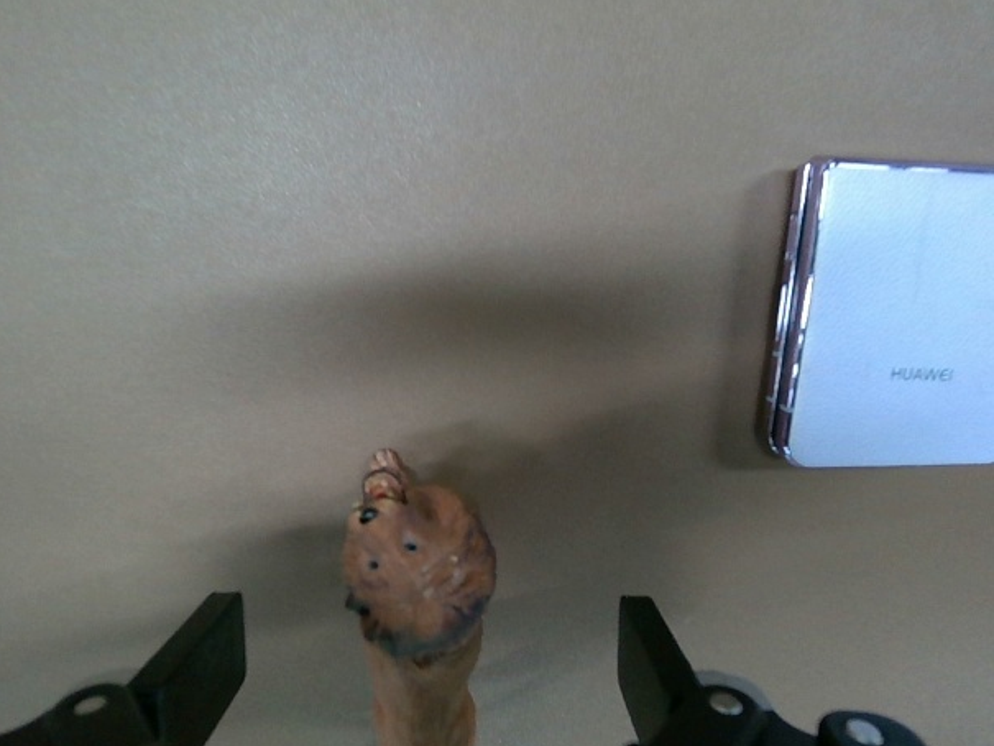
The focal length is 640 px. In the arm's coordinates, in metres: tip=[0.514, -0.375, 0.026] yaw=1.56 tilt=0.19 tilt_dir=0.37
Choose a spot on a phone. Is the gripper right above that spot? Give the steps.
Phone: at (883, 337)
Where the gripper would land: (433, 609)
Error right in the image ≈ 0.131 m
Error up in the image ≈ 0.061 m
Image right, in the arm's axes = (cos(yaw), sin(yaw)) = (cos(1.56), sin(1.56)) = (0.011, 1.000)
Image up, in the arm's axes = (-sin(yaw), cos(yaw)) = (-1.000, 0.011)
Move = error right · image right + error up · image up = 0.131 · (0.011, 1.000) + 0.061 · (-1.000, 0.011) = (-0.060, 0.132) m
Goal = tip + move = (0.514, -0.375) + (-0.060, 0.132) = (0.454, -0.243) m
Distance to move = √((-0.060)² + 0.132²) = 0.145 m
Lined up (within 0.02 m)? 0.145 ≥ 0.02, so no
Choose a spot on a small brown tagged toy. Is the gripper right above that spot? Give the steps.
Small brown tagged toy: at (419, 551)
Where the gripper would land: (433, 609)
Error right in the image ≈ -0.002 m
Error up in the image ≈ 0.029 m
Image right, in the arm's axes = (cos(yaw), sin(yaw)) = (cos(1.56), sin(1.56)) = (0.011, 1.000)
Image up, in the arm's axes = (-sin(yaw), cos(yaw)) = (-1.000, 0.011)
Move = error right · image right + error up · image up = -0.002 · (0.011, 1.000) + 0.029 · (-1.000, 0.011) = (-0.029, -0.002) m
Goal = tip + move = (0.514, -0.375) + (-0.029, -0.002) = (0.485, -0.377) m
Distance to move = √((-0.029)² + (-0.002)²) = 0.029 m
Lined up (within 0.02 m)? 0.029 ≥ 0.02, so no
